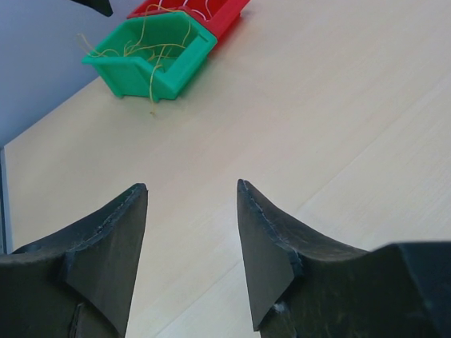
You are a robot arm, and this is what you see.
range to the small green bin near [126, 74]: 45 centimetres
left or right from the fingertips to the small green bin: left
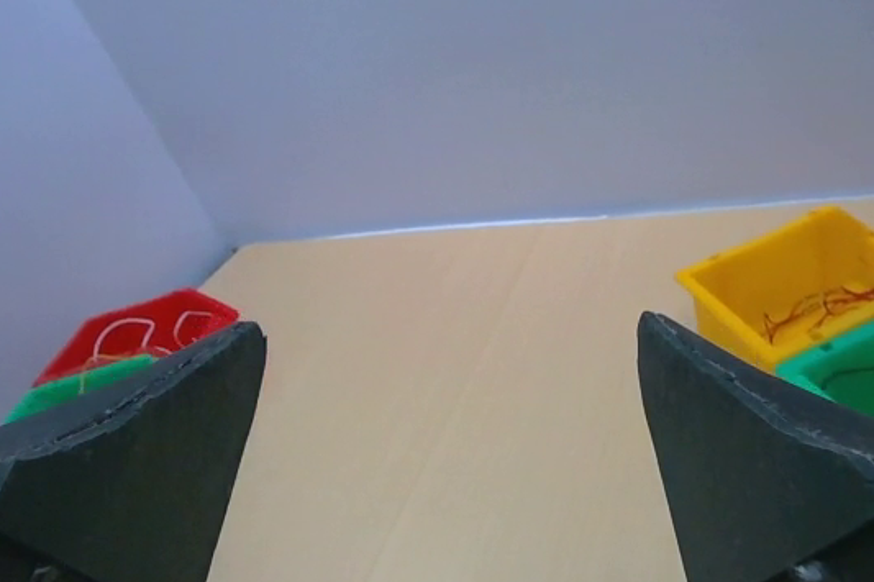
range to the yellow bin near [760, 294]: 50 centimetres
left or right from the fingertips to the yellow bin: right
